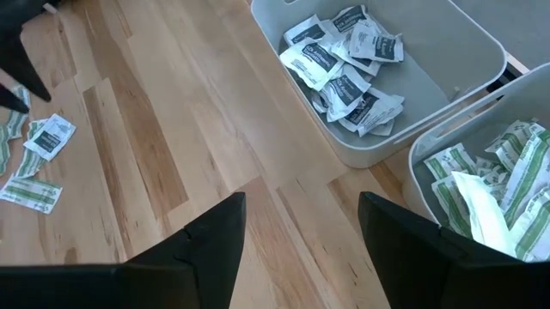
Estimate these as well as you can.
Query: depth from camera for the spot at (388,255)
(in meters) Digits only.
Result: 0.083
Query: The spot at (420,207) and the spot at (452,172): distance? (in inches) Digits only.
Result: 1.4
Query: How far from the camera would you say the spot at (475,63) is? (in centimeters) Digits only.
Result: 22.4
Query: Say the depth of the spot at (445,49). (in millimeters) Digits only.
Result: 250
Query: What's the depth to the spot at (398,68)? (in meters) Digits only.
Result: 0.296
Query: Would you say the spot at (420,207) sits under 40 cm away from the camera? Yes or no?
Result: Yes.
